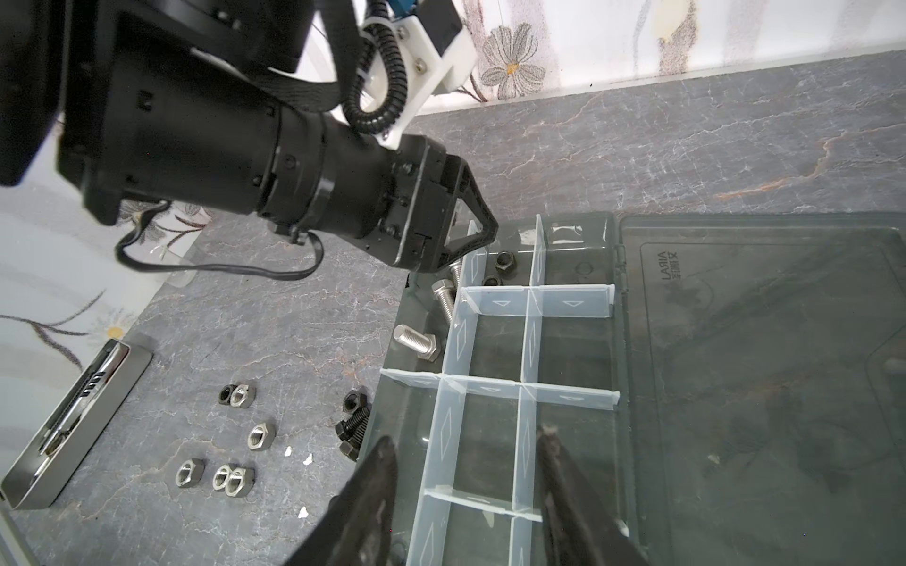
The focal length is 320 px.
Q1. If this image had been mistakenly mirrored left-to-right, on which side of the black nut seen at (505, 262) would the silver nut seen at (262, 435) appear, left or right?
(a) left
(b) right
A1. b

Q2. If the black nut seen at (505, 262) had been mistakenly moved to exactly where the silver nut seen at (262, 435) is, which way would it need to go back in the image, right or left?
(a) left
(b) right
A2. b

